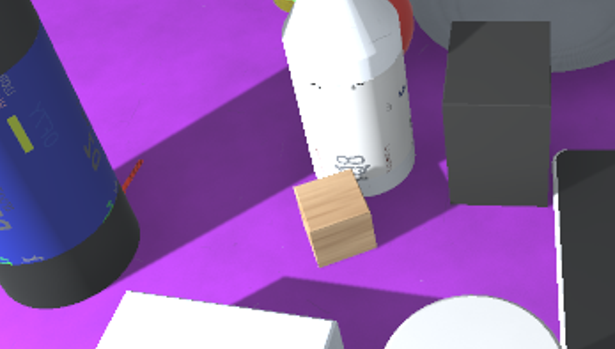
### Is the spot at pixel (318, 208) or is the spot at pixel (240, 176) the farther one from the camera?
The spot at pixel (240, 176).

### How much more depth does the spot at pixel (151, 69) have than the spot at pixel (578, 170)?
5.3 in.

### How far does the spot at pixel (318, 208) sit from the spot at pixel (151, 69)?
8.1 in.

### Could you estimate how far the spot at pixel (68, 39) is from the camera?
25.6 in.

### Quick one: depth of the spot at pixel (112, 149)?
22.3 in.

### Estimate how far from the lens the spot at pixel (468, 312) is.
12.8 in.

